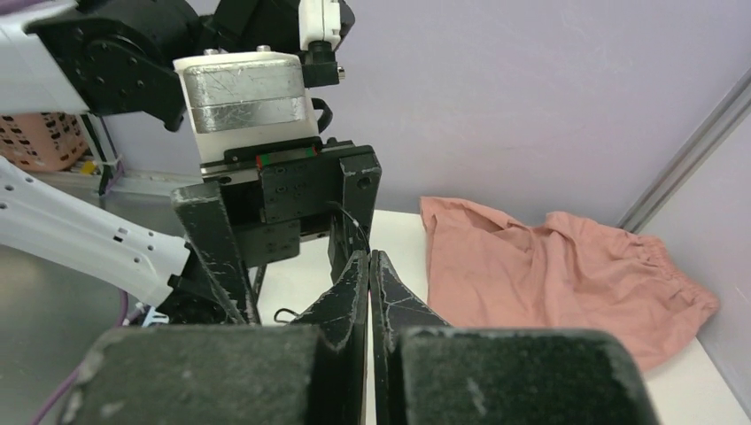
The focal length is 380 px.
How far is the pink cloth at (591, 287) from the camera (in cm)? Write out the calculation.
Physical size ≈ 44.9 cm
Edges: (428, 249), (709, 316)
Size in pixels = sqrt((709 - 428)^2 + (316 - 249)^2) = 289 px
Depth = focal length * physical size / size in pixels = 380 * 44.9 / 289 = 59.0 cm
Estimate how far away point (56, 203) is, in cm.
34.0
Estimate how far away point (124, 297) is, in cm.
52.6
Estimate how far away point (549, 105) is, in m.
0.619
